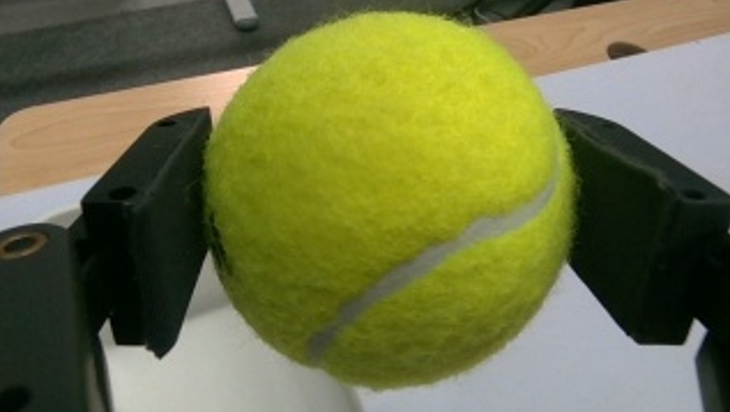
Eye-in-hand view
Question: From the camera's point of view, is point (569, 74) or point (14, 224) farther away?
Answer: Point (569, 74)

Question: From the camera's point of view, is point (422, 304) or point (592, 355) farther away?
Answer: Point (592, 355)

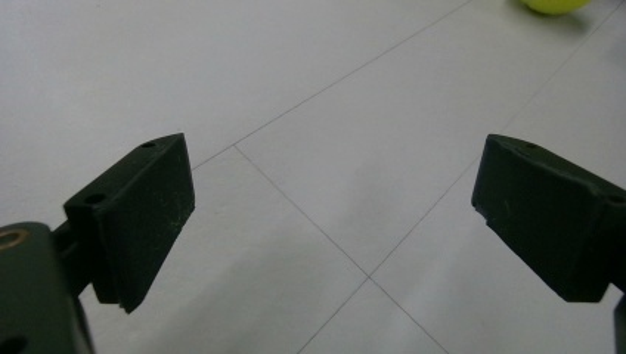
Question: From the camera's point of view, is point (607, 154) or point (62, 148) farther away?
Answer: Point (607, 154)

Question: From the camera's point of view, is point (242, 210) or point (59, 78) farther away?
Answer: Point (59, 78)

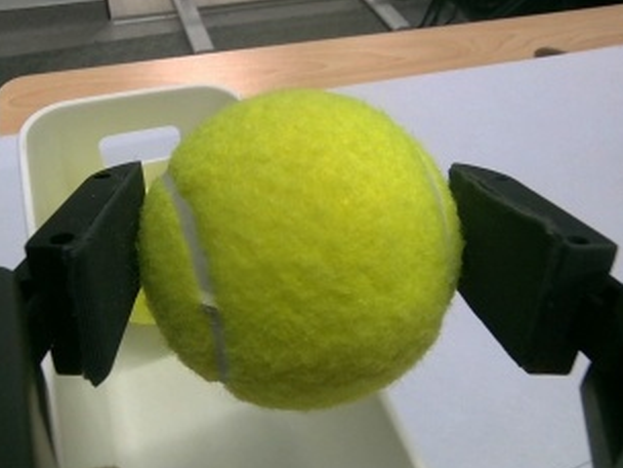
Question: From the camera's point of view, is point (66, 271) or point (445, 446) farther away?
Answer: Point (445, 446)

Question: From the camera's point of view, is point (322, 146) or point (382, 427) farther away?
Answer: Point (382, 427)

